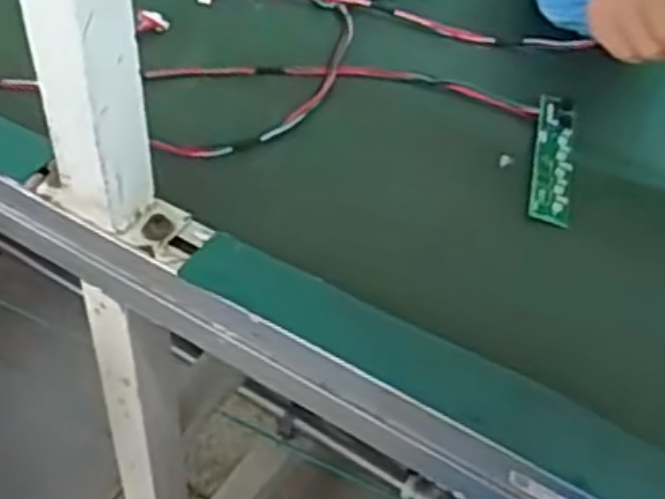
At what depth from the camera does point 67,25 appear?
0.432 metres

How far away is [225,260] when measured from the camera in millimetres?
522

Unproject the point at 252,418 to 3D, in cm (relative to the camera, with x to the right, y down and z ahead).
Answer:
(-9.3, 18.8, 102.4)

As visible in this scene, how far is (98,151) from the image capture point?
488 millimetres

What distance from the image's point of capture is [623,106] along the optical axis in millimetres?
624

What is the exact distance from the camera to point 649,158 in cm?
60.6

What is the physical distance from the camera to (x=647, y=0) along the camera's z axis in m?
0.580

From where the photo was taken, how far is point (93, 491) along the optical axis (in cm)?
113.7

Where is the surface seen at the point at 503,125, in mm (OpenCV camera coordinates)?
(107, -81, 616)

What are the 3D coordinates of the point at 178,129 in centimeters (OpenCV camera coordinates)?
(-10.5, -8.0, 60.1)

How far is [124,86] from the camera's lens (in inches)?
18.87

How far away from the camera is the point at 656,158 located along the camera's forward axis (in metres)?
0.604
